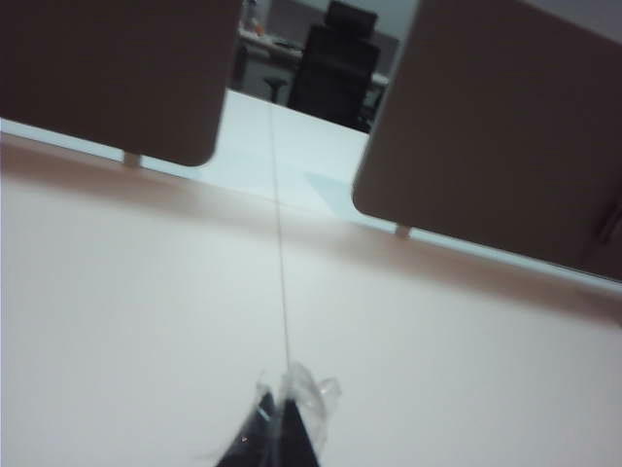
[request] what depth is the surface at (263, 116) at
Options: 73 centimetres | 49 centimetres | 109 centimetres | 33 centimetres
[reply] 109 centimetres
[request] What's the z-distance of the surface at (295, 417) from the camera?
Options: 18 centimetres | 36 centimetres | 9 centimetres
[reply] 9 centimetres
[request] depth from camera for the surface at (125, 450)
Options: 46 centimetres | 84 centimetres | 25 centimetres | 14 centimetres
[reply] 25 centimetres
